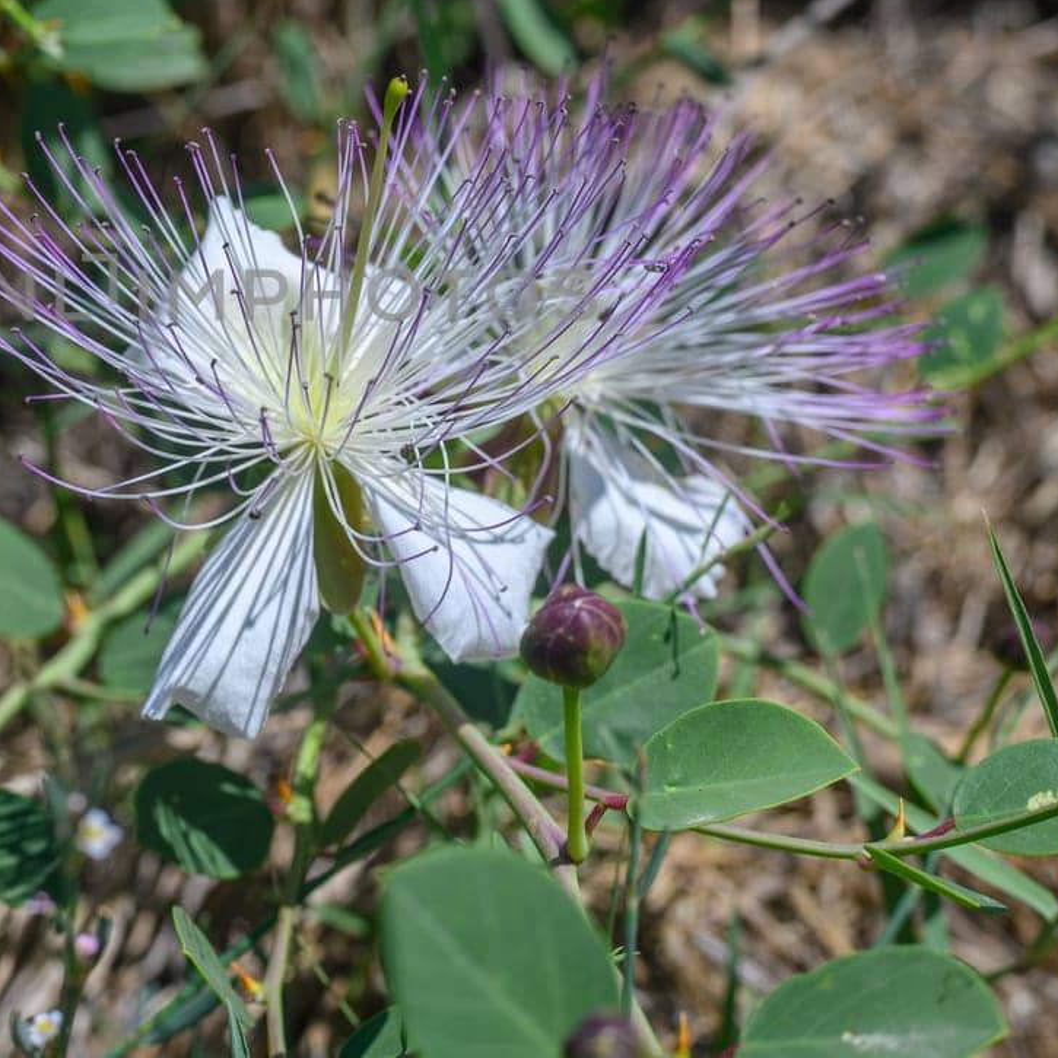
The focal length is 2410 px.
### Give the depth of the white petal located at (244, 615) relative to the camera. (Unit: inches) A rough figure will do. Answer in JSON.
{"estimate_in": 11}

